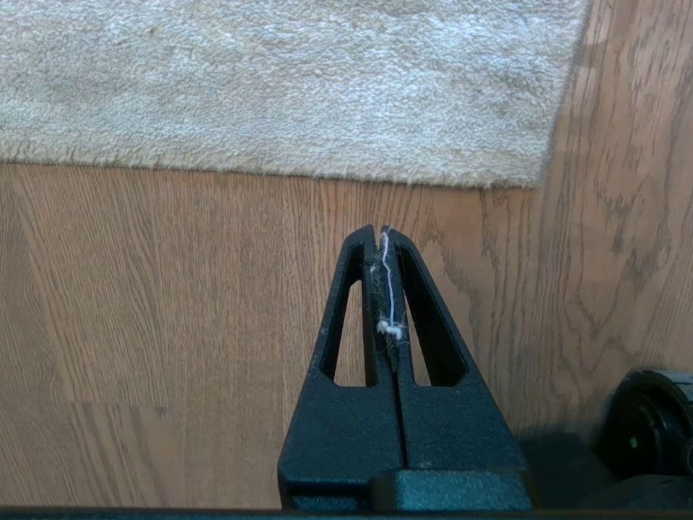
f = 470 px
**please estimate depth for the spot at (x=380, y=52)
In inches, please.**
15.0 in

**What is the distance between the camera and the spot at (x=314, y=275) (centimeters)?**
47.1 cm

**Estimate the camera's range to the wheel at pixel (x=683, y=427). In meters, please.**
0.425 m

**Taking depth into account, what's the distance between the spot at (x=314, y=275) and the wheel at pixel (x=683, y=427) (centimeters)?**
36.7 cm

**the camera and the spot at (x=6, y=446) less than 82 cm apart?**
yep

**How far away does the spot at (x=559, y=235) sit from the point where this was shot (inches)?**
17.8 in

